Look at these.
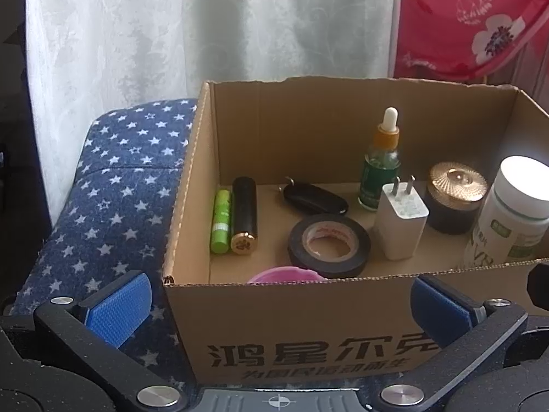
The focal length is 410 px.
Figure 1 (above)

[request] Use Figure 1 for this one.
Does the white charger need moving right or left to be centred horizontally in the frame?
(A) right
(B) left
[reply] (B)
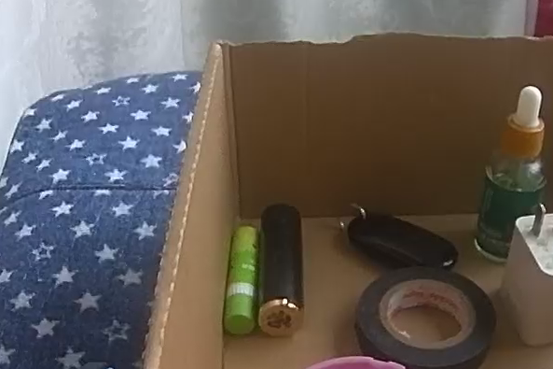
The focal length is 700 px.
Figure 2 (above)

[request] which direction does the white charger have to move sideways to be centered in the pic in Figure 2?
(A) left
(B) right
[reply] (A)
